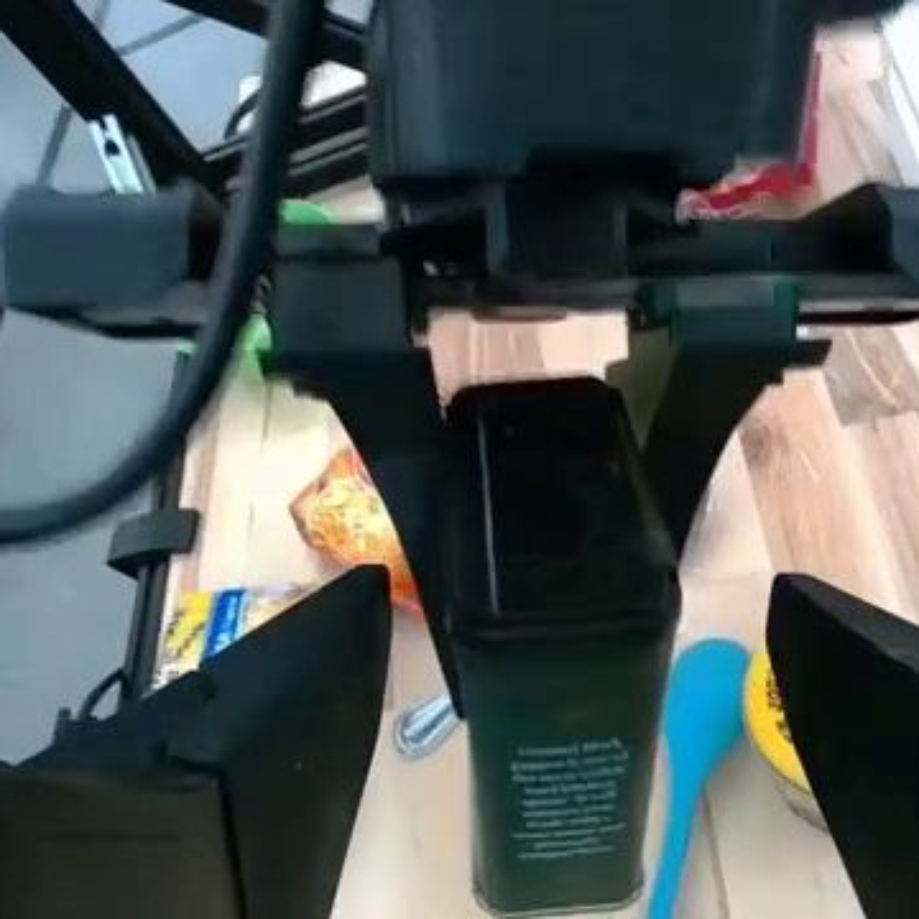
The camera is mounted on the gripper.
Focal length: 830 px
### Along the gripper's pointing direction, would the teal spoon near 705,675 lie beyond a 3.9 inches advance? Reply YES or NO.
YES.

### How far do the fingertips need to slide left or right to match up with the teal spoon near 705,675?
2.7 inches to the right, roughly.

